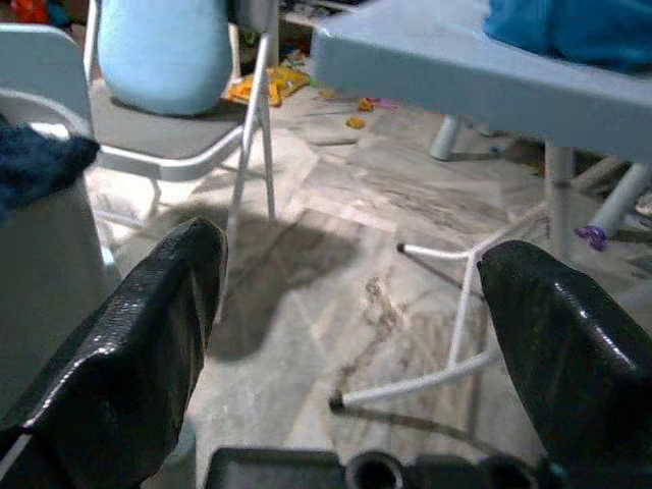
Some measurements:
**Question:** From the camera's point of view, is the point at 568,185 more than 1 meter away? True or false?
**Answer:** False

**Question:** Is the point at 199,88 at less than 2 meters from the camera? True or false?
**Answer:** True

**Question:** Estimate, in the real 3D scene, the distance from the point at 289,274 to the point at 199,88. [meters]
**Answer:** 0.517 meters

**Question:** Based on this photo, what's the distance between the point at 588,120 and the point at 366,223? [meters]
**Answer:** 1.059 meters

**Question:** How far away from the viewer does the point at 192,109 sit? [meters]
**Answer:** 0.879 meters

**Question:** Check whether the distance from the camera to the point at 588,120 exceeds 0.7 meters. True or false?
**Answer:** False

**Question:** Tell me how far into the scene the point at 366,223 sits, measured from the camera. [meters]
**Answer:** 1.336 meters

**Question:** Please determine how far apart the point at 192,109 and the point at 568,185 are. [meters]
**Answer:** 0.721 meters

